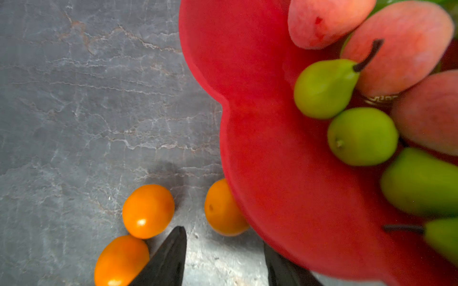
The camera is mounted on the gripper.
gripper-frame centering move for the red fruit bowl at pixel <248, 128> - right 1.1 cm, up 5.7 cm
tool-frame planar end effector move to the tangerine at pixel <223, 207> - left 0.1 cm, up 1.5 cm
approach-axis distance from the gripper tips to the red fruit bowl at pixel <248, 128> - 1.3 cm
